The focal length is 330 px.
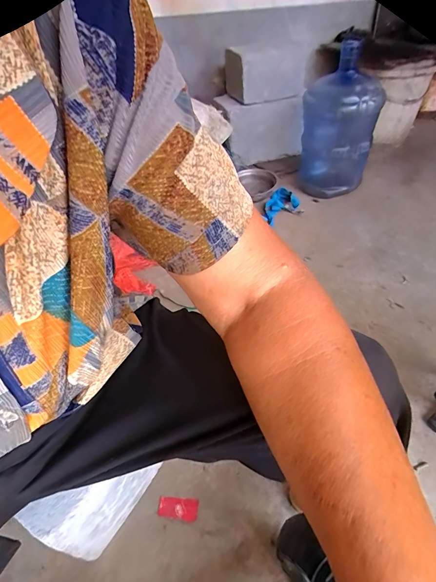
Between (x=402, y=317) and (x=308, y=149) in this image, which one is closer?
(x=402, y=317)

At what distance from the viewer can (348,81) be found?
0.902 m

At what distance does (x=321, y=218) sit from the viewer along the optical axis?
1.154 m

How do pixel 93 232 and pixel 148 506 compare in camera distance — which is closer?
pixel 93 232

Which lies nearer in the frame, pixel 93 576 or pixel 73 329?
pixel 73 329

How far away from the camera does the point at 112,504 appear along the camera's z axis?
0.474 meters

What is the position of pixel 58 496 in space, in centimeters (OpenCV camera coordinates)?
(-19.8, 25.6, 40.7)

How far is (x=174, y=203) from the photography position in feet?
0.604

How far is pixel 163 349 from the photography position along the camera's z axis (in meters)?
0.305

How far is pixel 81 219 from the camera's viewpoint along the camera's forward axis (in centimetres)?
18.3

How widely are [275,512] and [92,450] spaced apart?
0.394 meters

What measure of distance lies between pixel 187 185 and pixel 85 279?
0.085m

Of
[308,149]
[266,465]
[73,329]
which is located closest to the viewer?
[73,329]

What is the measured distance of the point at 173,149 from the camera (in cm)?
17.8

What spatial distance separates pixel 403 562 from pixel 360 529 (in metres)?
0.016

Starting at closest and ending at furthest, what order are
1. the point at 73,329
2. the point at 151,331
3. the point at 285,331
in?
the point at 285,331
the point at 73,329
the point at 151,331

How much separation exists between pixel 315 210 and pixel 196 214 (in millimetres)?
1074

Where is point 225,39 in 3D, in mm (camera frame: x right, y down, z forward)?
(30, -993, 1296)

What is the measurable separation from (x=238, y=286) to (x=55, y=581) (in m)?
0.572

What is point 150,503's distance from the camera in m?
0.550

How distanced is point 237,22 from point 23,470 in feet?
5.202

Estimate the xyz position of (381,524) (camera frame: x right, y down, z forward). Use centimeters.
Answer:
(6.3, 9.0, 12.6)

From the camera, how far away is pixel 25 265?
17.5cm
